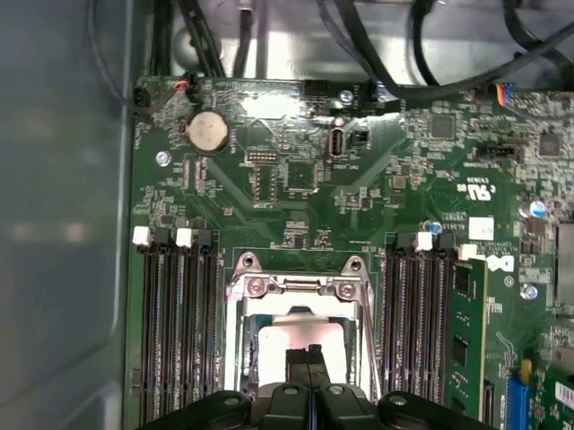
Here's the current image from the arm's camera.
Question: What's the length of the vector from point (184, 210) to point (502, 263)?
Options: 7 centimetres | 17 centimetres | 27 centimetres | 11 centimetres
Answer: 17 centimetres

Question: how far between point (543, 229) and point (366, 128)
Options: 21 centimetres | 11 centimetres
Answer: 11 centimetres

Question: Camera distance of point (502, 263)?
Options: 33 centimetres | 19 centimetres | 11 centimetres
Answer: 19 centimetres

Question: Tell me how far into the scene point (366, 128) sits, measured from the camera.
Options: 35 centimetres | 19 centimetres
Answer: 19 centimetres

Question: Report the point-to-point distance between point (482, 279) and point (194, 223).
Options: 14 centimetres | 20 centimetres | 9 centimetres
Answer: 14 centimetres

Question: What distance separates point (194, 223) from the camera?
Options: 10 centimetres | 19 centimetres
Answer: 19 centimetres

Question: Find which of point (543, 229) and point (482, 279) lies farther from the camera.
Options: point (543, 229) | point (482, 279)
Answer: point (543, 229)

